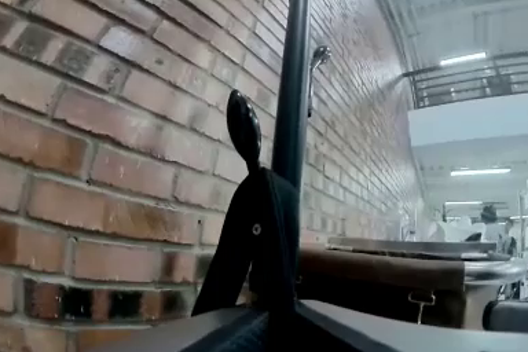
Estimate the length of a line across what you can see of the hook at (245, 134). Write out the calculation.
Physical size ≈ 5.3 cm
Edge pixels: (234, 89), (254, 171)
Size in the image = sqrt((254 - 234)^2 + (171 - 89)^2) = 84 px
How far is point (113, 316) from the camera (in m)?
0.21
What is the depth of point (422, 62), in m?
3.90
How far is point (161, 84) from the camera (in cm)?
28.4
